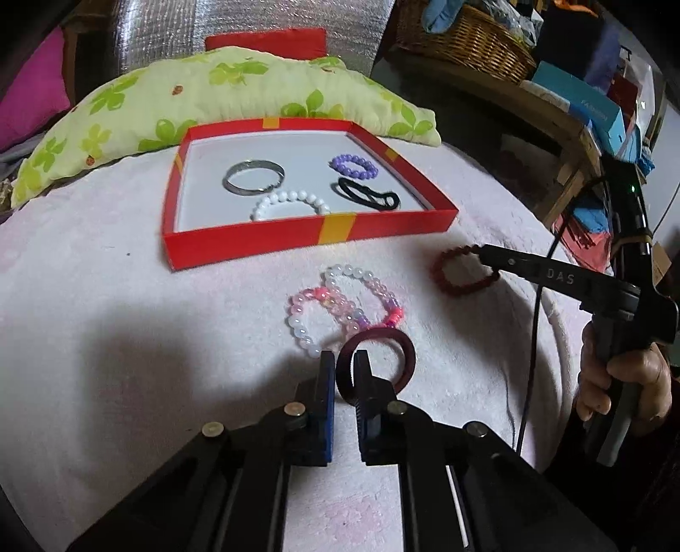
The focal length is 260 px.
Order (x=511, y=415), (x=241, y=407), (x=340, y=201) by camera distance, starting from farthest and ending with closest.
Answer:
(x=340, y=201) → (x=511, y=415) → (x=241, y=407)

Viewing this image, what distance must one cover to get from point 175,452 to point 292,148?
0.35 metres

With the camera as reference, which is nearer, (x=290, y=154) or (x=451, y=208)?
(x=451, y=208)

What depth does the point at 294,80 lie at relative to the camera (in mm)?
317

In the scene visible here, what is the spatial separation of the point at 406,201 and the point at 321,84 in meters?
0.27

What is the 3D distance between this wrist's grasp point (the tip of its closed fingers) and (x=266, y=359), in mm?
43

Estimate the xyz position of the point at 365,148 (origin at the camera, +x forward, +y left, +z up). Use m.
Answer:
(0.357, -0.040, 0.220)

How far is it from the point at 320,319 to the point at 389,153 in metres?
0.27

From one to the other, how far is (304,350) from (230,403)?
0.174 feet

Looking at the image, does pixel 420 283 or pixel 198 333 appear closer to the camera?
pixel 198 333

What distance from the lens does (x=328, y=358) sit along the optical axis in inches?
4.67

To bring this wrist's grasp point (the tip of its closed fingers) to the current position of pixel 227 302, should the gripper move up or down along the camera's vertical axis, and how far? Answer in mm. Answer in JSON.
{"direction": "up", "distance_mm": 28}

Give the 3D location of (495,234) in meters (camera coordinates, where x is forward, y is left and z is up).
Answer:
(0.303, -0.212, 0.077)

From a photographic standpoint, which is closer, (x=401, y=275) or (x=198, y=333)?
(x=198, y=333)

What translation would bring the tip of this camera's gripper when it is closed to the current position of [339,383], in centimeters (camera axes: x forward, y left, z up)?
(0.1, 0.0, -1.4)

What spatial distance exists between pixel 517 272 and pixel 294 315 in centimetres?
16.8

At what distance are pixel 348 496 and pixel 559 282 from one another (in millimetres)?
172

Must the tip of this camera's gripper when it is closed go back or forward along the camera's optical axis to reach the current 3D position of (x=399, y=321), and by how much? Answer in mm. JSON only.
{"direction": "forward", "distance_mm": 41}

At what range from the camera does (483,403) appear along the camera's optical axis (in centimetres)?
14.8

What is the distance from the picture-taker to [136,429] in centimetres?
9.5

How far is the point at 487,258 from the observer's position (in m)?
0.20

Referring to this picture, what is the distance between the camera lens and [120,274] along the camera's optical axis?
0.15m

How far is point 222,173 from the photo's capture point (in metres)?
0.24

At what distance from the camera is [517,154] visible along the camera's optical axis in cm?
65.1

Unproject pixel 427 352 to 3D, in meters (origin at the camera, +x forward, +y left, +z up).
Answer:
(0.164, -0.058, -0.041)

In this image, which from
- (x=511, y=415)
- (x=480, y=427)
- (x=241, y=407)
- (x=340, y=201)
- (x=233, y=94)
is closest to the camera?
(x=480, y=427)

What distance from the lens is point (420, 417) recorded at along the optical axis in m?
0.07
